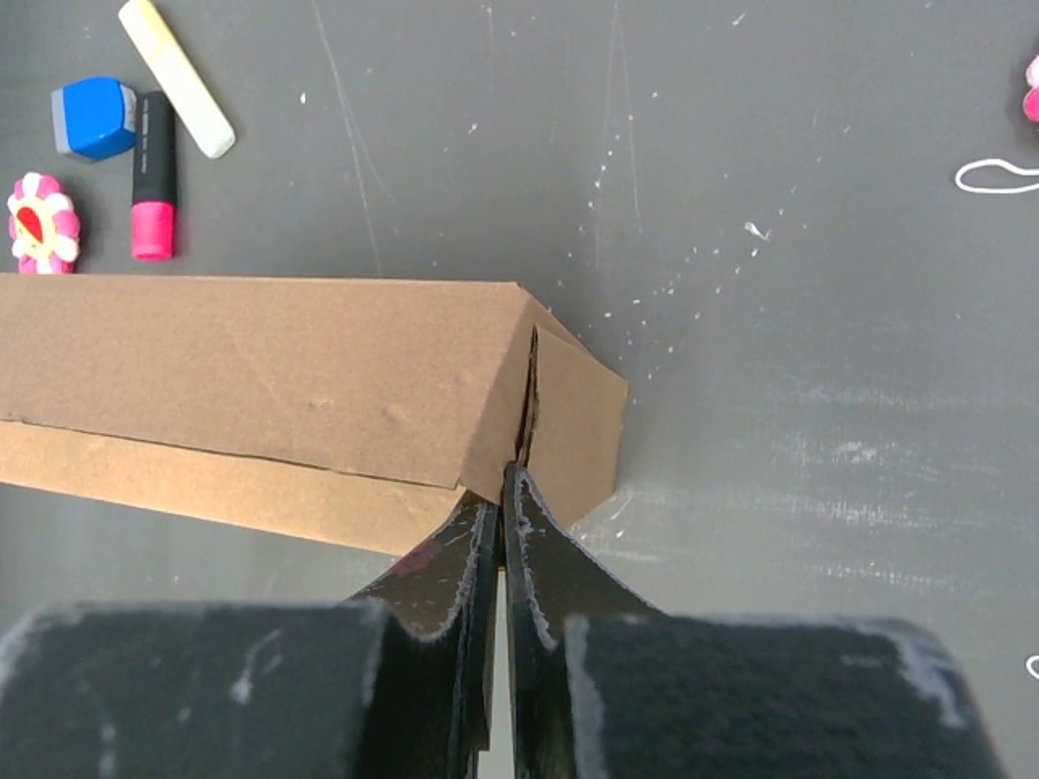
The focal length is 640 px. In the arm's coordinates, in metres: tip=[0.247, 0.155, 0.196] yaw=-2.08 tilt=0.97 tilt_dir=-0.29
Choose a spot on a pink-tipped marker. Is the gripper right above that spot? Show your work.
Pink-tipped marker: pixel (153, 211)
Spot straight below the gripper: (585, 463)
Gap right in the image ≈ -0.281 m
Gap up in the image ≈ 0.146 m
Image right, in the arm's axes = (cos(yaw), sin(yaw)) = (cos(-2.08), sin(-2.08)) = (-0.487, -0.873)
Image up, in the arm's axes = (-sin(yaw), cos(yaw)) = (0.873, -0.487)
Move = gap right × image right + gap up × image up = -0.281 × (-0.487, -0.873) + 0.146 × (0.873, -0.487) = (0.264, 0.174) m
Goal = tip + move = (0.247, 0.155) + (0.264, 0.174) = (0.511, 0.329) m
Distance to move = √(0.264² + 0.174²) = 0.316 m
Lined up (within 0.02 m)? 0.316 ≥ 0.02, so no
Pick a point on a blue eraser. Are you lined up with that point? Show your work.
Blue eraser: pixel (91, 109)
Spot straight below the gripper: (585, 463)
Gap right in the image ≈ -0.327 m
Gap up in the image ≈ 0.214 m
Image right, in the arm's axes = (cos(yaw), sin(yaw)) = (cos(-2.08), sin(-2.08)) = (-0.487, -0.873)
Image up, in the arm's axes = (-sin(yaw), cos(yaw)) = (0.873, -0.487)
Move = gap right × image right + gap up × image up = -0.327 × (-0.487, -0.873) + 0.214 × (0.873, -0.487) = (0.346, 0.181) m
Goal = tip + move = (0.247, 0.155) + (0.346, 0.181) = (0.593, 0.336) m
Distance to move = √(0.346² + 0.181²) = 0.390 m
Lined up (within 0.02 m)? 0.390 ≥ 0.02, so no
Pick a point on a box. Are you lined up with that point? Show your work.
Box: pixel (322, 409)
Spot straight below the gripper: (585, 463)
Gap right in the image ≈ -0.042 m
Gap up in the image ≈ 0.016 m
Image right, in the arm's axes = (cos(yaw), sin(yaw)) = (cos(-2.08), sin(-2.08)) = (-0.487, -0.873)
Image up, in the arm's axes = (-sin(yaw), cos(yaw)) = (0.873, -0.487)
Move = gap right × image right + gap up × image up = -0.042 × (-0.487, -0.873) + 0.016 × (0.873, -0.487) = (0.034, 0.029) m
Goal = tip + move = (0.247, 0.155) + (0.034, 0.029) = (0.281, 0.184) m
Distance to move = √(0.034² + 0.029²) = 0.045 m
Lined up (within 0.02 m)? 0.045 ≥ 0.02, so no
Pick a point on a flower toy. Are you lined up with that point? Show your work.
Flower toy: pixel (41, 223)
Spot straight below the gripper: (585, 463)
Gap right in the image ≈ -0.366 m
Gap up in the image ≈ 0.144 m
Image right, in the arm's axes = (cos(yaw), sin(yaw)) = (cos(-2.08), sin(-2.08)) = (-0.487, -0.873)
Image up, in the arm's axes = (-sin(yaw), cos(yaw)) = (0.873, -0.487)
Move = gap right × image right + gap up × image up = -0.366 × (-0.487, -0.873) + 0.144 × (0.873, -0.487) = (0.304, 0.249) m
Goal = tip + move = (0.247, 0.155) + (0.304, 0.249) = (0.551, 0.404) m
Distance to move = √(0.304² + 0.249²) = 0.393 m
Lined up (within 0.02 m)? 0.393 ≥ 0.02, so no
